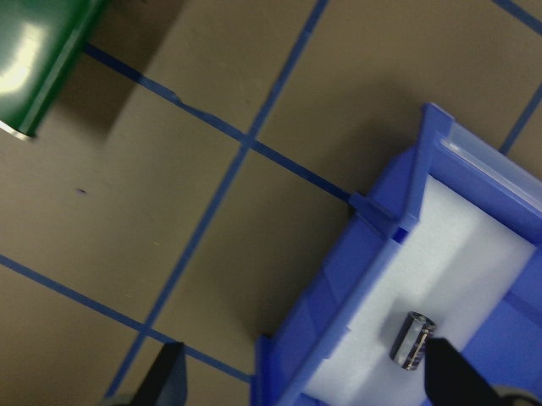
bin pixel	(334,305)
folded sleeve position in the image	not found
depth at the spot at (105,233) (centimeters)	39.0
